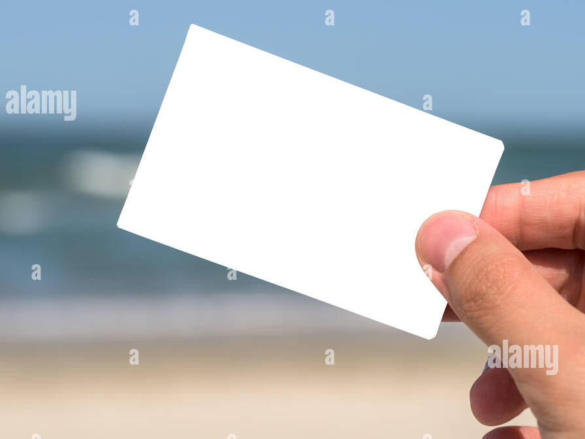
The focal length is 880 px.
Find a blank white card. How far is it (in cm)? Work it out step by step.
Location: (304, 181)
Endpoints: (152, 130), (477, 211)
Size in pixels = √((477 - 152)² + (211 - 130)²) = 335 px
True size ≈ 8.6 cm
Distance from the camera = focal length × true size / size in pixels = 880 × 8.6 / 335 = 22.6 cm
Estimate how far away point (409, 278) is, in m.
0.224
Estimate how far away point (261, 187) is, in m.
0.225
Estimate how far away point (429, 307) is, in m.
0.223
